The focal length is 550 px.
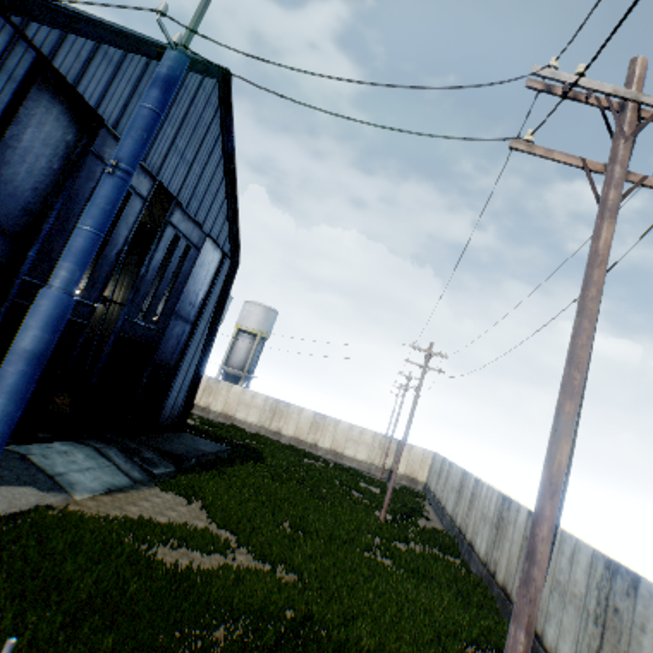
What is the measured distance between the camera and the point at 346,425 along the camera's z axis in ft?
179

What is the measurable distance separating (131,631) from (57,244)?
11660mm

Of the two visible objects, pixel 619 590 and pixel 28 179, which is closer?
pixel 619 590

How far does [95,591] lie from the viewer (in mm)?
12387

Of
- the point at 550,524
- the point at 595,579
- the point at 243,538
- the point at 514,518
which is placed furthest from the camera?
the point at 514,518

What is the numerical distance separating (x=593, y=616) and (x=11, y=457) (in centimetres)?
1664

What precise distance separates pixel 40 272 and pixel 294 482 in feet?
63.7

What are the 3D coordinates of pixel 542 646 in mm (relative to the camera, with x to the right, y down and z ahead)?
(5897, 8496, 15773)

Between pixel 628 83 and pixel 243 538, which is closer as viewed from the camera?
pixel 628 83

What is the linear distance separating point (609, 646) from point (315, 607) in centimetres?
685

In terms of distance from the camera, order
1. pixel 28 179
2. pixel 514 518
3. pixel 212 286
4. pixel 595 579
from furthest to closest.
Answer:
pixel 212 286, pixel 514 518, pixel 28 179, pixel 595 579

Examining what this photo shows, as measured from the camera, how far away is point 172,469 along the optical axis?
1053 inches

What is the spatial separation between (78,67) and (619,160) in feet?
52.6

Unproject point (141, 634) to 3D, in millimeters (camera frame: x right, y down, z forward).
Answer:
(-3317, 5543, 11496)

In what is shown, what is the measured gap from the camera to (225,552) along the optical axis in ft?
57.9

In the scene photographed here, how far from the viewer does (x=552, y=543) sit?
17.2ft

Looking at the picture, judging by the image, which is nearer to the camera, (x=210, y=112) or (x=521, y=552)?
(x=521, y=552)

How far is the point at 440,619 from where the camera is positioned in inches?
678

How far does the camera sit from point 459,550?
29543mm

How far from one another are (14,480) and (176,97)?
14.4 metres

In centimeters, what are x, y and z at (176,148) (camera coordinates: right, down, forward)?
(-634, -765, 2321)

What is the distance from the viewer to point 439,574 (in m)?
21.8

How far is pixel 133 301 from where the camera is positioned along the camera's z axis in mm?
24319
